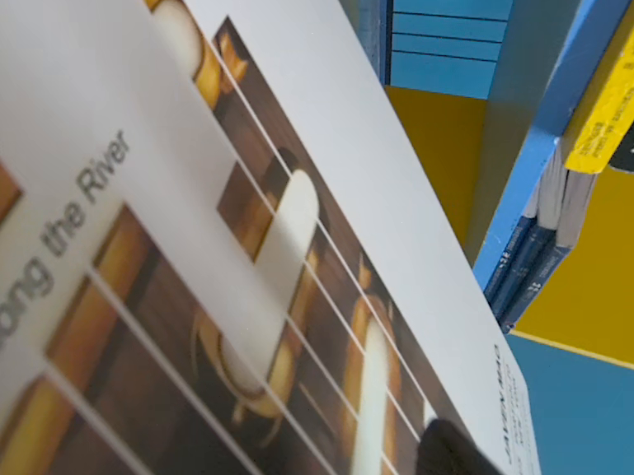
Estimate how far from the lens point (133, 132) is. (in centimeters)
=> 7.7 centimeters
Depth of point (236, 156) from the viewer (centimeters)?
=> 10.2 centimeters
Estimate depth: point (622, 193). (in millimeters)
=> 529 millimeters
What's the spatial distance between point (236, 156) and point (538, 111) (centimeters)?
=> 16.5 centimeters
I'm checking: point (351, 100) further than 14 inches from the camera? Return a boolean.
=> false
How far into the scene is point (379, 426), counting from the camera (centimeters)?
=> 13.7 centimeters
